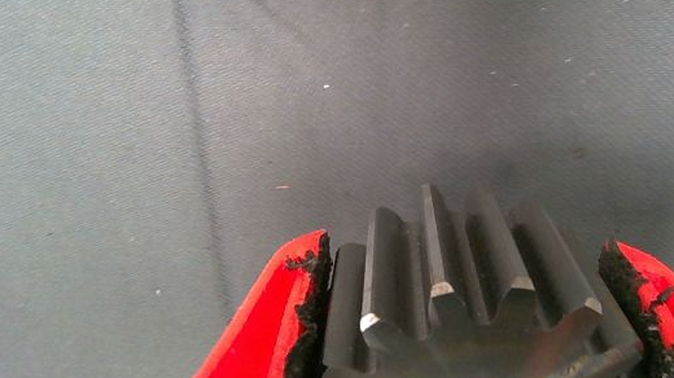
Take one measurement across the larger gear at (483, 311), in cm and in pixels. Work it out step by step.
Physical span ≈ 4.2 cm
Endpoints: (329, 311), (620, 311)
Apparent span = 620 - 329 = 291 px
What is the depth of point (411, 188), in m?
0.13
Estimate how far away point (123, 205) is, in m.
0.13
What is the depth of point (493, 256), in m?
0.07
